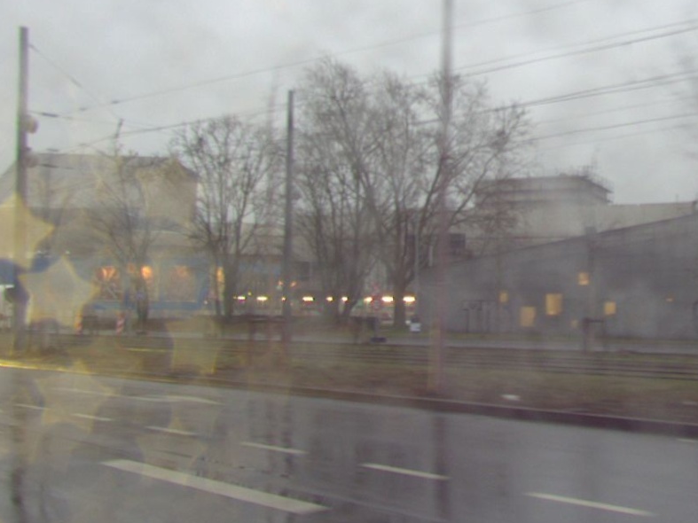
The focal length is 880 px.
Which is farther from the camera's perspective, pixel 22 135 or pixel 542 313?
pixel 542 313

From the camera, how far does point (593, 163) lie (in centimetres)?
2524

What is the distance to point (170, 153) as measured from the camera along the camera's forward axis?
70.7 meters

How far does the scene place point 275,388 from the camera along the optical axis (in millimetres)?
14846

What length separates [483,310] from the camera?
5577 cm

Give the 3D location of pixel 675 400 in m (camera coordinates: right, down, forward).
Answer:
(4.56, 1.90, 11.79)

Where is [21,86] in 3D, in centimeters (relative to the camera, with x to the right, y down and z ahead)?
(-995, -530, 3007)

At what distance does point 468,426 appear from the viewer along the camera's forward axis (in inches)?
428

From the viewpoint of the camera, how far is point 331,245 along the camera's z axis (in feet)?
191

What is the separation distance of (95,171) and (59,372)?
54.5 m

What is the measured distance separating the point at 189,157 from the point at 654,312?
39.5m

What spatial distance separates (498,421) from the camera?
35.6 feet

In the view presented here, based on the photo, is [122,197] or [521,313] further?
[122,197]

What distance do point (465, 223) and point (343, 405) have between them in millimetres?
61582

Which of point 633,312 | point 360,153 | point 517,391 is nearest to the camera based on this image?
point 517,391

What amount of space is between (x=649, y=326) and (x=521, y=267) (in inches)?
396

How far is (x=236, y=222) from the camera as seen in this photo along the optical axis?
6997 cm

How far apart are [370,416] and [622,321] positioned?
3789 centimetres

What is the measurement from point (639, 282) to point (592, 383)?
33.3m

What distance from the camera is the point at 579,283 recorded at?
1946 inches

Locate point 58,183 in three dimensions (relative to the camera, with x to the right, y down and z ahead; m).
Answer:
(-7.58, -2.00, 25.64)

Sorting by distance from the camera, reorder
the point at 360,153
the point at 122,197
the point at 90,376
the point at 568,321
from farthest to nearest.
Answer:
the point at 122,197, the point at 360,153, the point at 568,321, the point at 90,376

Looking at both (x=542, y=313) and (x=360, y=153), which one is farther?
(x=360, y=153)
